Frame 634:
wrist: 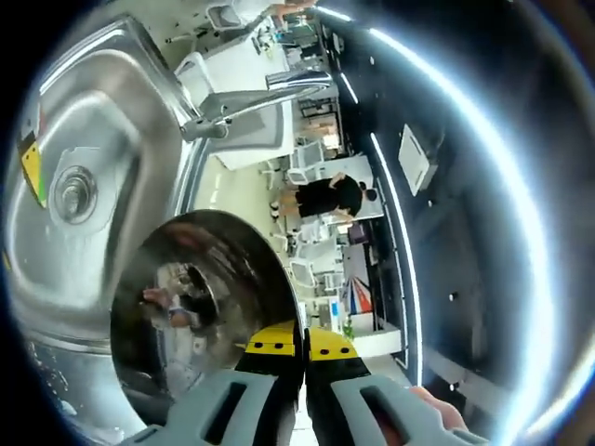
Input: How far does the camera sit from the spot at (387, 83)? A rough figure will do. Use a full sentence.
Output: Seen from the camera, the spot at (387, 83) lies at a depth of 2.6 meters.
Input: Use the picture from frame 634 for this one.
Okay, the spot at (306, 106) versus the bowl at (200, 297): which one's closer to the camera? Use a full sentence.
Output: Checking the spot at (306, 106) against the bowl at (200, 297), the one with less depth is the bowl at (200, 297).
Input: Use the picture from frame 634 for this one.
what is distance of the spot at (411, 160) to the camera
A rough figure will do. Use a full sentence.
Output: The estimated depth of the spot at (411, 160) from the camera is 2.6 meters.
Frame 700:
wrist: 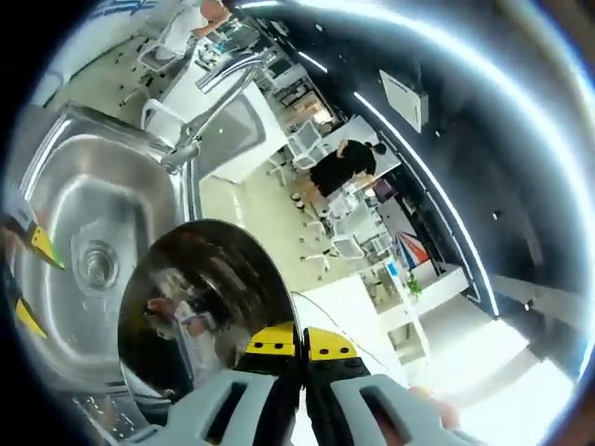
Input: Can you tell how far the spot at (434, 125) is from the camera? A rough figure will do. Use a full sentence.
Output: The scene depth at the spot at (434, 125) is 2.1 meters.
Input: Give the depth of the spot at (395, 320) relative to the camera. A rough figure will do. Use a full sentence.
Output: Relative to the camera, the spot at (395, 320) sits at a depth of 2.9 meters.
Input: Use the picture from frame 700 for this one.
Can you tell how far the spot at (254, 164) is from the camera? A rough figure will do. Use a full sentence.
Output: The spot at (254, 164) sits 1.9 meters from the camera.
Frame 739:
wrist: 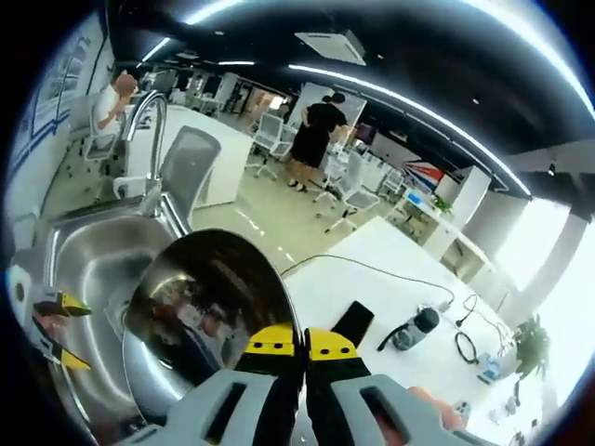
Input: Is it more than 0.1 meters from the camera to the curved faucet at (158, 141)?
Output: yes
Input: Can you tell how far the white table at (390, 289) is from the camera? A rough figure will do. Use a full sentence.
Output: The camera sees the white table at (390, 289) at a depth of 0.6 meters.
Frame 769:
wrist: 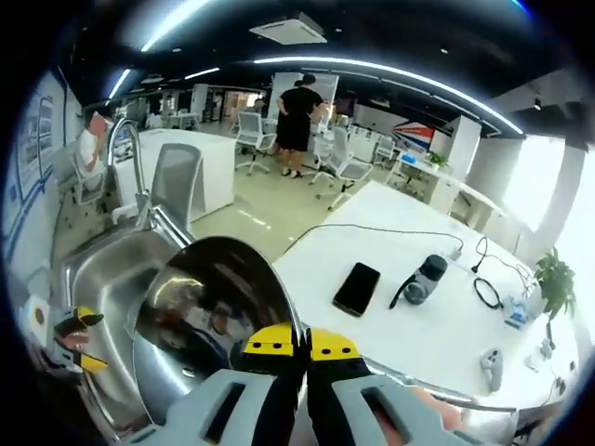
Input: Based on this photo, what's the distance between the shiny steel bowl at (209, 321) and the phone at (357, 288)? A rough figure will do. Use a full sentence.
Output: The vector from the shiny steel bowl at (209, 321) to the phone at (357, 288) has a length of 0.4 meters.
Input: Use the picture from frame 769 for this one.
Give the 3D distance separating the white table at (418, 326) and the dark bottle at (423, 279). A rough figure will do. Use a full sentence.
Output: distance from the white table at (418, 326) to the dark bottle at (423, 279) is roughly 0.1 meters
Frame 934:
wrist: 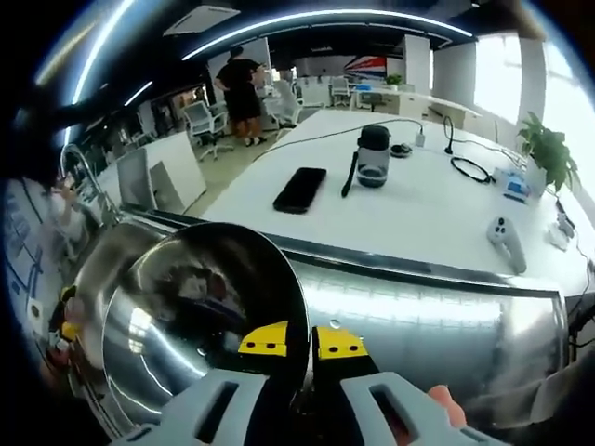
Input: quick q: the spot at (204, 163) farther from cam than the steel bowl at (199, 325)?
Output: yes
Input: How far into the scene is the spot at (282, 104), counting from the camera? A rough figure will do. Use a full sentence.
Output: The estimated depth of the spot at (282, 104) from the camera is 2.0 meters.
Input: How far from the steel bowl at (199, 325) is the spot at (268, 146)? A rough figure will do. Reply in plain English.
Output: Straight-line distance, the spot at (268, 146) to the steel bowl at (199, 325): 2.9 meters.
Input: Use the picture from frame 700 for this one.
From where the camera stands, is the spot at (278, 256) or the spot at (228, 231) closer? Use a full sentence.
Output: Looking at the spot at (278, 256) and the spot at (228, 231), the camera sits closer to the spot at (228, 231).
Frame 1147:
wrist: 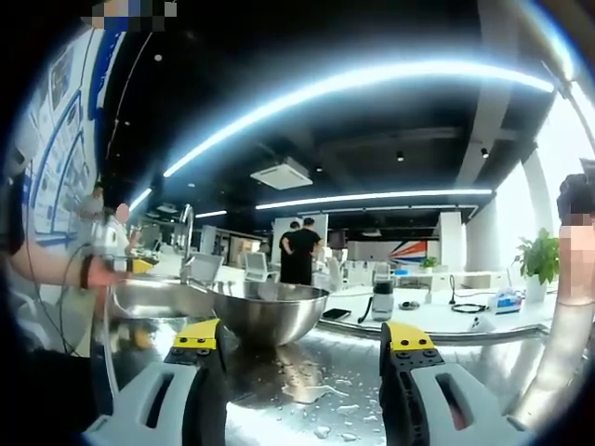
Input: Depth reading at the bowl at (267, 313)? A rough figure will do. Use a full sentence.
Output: The camera is separated from the bowl at (267, 313) by 0.2 meters.
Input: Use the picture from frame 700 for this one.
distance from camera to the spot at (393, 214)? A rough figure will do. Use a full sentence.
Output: The spot at (393, 214) appears at a camera distance of 4.4 meters.
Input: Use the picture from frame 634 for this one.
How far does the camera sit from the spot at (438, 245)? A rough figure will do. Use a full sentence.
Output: The picture puts the spot at (438, 245) at a depth of 2.5 meters.
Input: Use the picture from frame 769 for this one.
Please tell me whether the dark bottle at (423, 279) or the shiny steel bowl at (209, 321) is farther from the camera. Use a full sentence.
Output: Depth comparison of the dark bottle at (423, 279) and the shiny steel bowl at (209, 321): the farther is the dark bottle.
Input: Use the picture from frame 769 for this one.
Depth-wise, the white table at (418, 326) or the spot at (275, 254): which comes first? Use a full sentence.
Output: Out of the white table at (418, 326) and the spot at (275, 254), closest to the camera is the white table at (418, 326).
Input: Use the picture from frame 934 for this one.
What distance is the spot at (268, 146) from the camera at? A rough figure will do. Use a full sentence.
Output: Relative to the camera, the spot at (268, 146) sits at a depth of 2.7 meters.
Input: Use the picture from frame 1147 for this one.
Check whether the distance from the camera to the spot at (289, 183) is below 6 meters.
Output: yes
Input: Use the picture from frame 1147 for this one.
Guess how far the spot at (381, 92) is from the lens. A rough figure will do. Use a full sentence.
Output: The spot at (381, 92) lies at roughly 1.7 meters from the camera.
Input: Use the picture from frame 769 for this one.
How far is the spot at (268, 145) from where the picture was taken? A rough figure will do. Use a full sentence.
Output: The spot at (268, 145) has a depth from the camera of 2.8 meters.
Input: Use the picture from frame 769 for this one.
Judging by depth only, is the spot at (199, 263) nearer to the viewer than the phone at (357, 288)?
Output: yes
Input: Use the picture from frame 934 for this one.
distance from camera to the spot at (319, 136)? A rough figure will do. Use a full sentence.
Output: The spot at (319, 136) sits 0.7 meters from the camera.
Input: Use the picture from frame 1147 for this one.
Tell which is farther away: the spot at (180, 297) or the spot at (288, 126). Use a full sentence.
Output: Checking the spot at (180, 297) against the spot at (288, 126), the farther from the camera turns out to be the spot at (288, 126).
